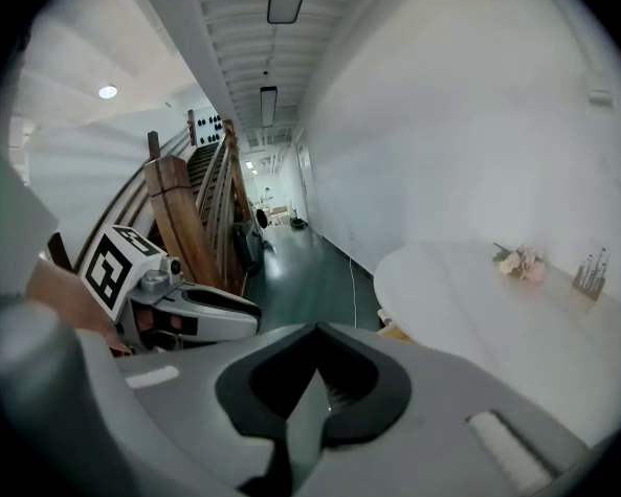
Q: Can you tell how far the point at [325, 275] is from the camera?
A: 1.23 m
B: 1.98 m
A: B
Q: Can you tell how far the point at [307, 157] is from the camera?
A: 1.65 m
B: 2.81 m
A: B
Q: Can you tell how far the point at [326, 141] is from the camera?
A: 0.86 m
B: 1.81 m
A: B
